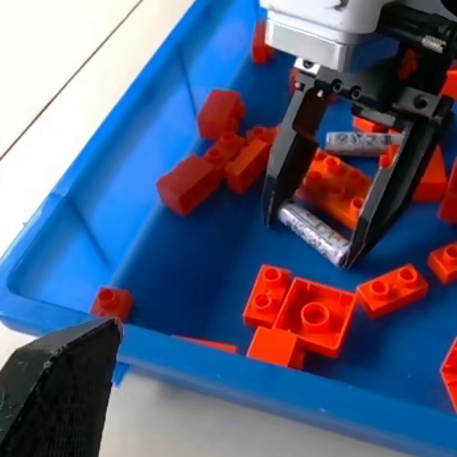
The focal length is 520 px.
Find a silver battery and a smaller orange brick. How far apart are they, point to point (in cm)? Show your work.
Silver battery: pixel (308, 227), depth ≈ 24.6 cm
Smaller orange brick: pixel (402, 287), depth ≈ 22.7 cm
Offset across the image ≈ 4.8 cm
Depth offset = 24.6 − 22.7 = 1.9 cm
Distance = √(offset across the image² + depth offset²) = √(4.8² + 1.9²) = 5.2 cm
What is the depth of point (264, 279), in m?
0.228
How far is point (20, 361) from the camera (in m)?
0.072
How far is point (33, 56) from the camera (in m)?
0.364
